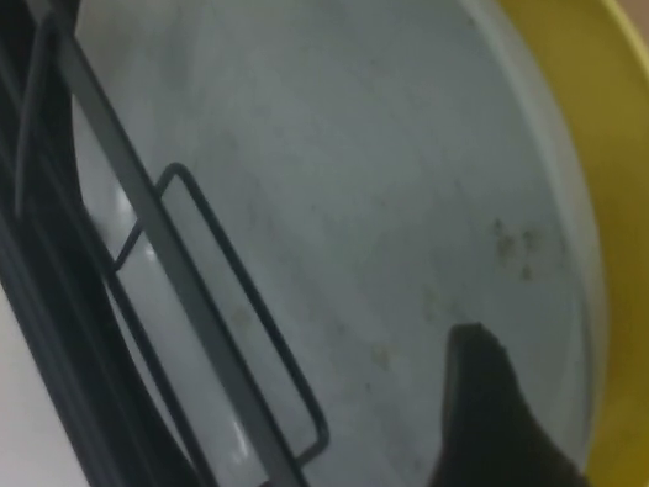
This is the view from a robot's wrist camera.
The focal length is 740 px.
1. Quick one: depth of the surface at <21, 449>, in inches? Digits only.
9.3
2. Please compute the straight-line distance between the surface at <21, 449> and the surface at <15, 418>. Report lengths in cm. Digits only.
1.0
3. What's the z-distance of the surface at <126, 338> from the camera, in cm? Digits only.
24.3
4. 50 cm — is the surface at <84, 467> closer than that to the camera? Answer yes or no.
yes
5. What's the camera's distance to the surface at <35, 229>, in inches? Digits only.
9.9
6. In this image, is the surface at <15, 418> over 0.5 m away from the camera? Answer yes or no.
no
